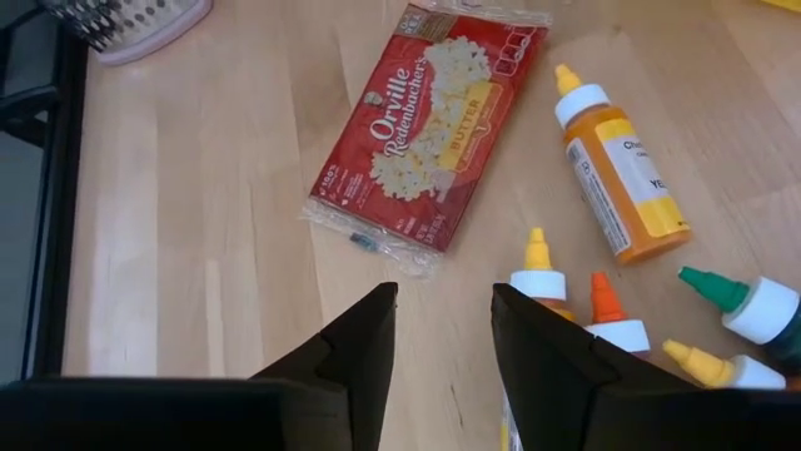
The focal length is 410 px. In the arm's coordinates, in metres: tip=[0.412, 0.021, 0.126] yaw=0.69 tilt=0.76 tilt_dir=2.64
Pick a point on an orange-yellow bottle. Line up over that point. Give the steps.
Orange-yellow bottle: pixel (621, 182)
Spot straight below the gripper: (502, 339)
Error right in the image ≈ 0.067 m
Error up in the image ≈ 0.069 m
Image right, in the arm's axes = (cos(yaw), sin(yaw)) = (cos(0.69), sin(0.69)) = (0.771, 0.637)
Image up, in the arm's axes = (-sin(yaw), cos(yaw)) = (-0.637, 0.771)
Move = error right * image right + error up * image up = 0.067 * (0.771, 0.637) + 0.069 * (-0.637, 0.771) = (0.008, 0.096) m
Target = tip + move = (0.412, 0.021) + (0.008, 0.096) = (0.420, 0.117) m
Length of the move = sqrt(0.008^2 + 0.096^2) = 0.096 m
Lined up already (within 0.02 m)? 0.096 >= 0.02, so no
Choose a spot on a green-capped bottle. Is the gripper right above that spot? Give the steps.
Green-capped bottle: pixel (751, 301)
Spot straight below the gripper: (502, 339)
Error right in the image ≈ 0.109 m
Error up in the image ≈ 0.010 m
Image right, in the arm's axes = (cos(yaw), sin(yaw)) = (cos(0.69), sin(0.69)) = (0.771, 0.637)
Image up, in the arm's axes = (-sin(yaw), cos(yaw)) = (-0.637, 0.771)
Move = error right * image right + error up * image up = 0.109 * (0.771, 0.637) + 0.010 * (-0.637, 0.771) = (0.078, 0.077) m
Target = tip + move = (0.412, 0.021) + (0.078, 0.077) = (0.490, 0.098) m
Length of the move = sqrt(0.078^2 + 0.077^2) = 0.110 m
Lined up (within 0.02 m)? 0.110 >= 0.02, so no
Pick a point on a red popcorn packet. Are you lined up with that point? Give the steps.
Red popcorn packet: pixel (426, 132)
Spot straight below the gripper: (502, 339)
Error right in the image ≈ -0.035 m
Error up in the image ≈ 0.130 m
Image right, in the arm's axes = (cos(yaw), sin(yaw)) = (cos(0.69), sin(0.69)) = (0.771, 0.637)
Image up, in the arm's axes = (-sin(yaw), cos(yaw)) = (-0.637, 0.771)
Move = error right * image right + error up * image up = -0.035 * (0.771, 0.637) + 0.130 * (-0.637, 0.771) = (-0.110, 0.078) m
Target = tip + move = (0.412, 0.021) + (-0.110, 0.078) = (0.302, 0.099) m
Length of the move = sqrt((-0.110)^2 + 0.078^2) = 0.135 m
Lined up (within 0.02 m)? 0.135 >= 0.02, so no
